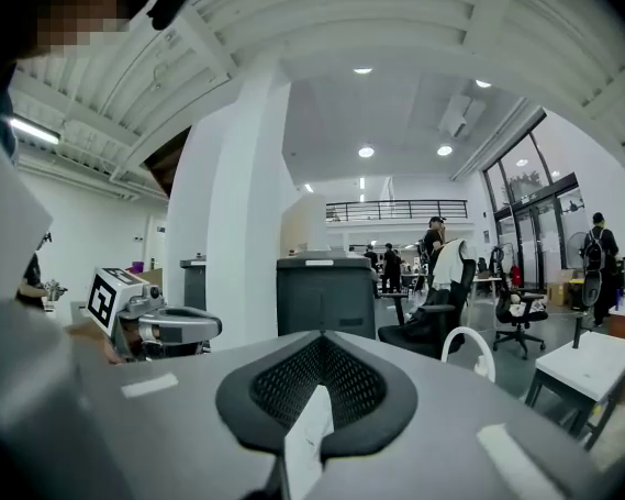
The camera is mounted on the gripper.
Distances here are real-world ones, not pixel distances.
Straight-line distance, the spot at pixel column 311, row 136 to the spot at pixel column 476, row 210: 6.38 metres.
The picture puts the spot at pixel column 288, row 150 at a depth of 5.73 metres.
In the real scene, the spot at pixel column 374, row 248 and the spot at pixel column 370, row 180 are separated by 2.73 metres, point to point.
The range from the camera to the spot at pixel column 370, row 180 is 6.07 metres.
The spot at pixel column 393, row 124 and the spot at pixel column 288, row 150 sit about 3.76 metres from each other.
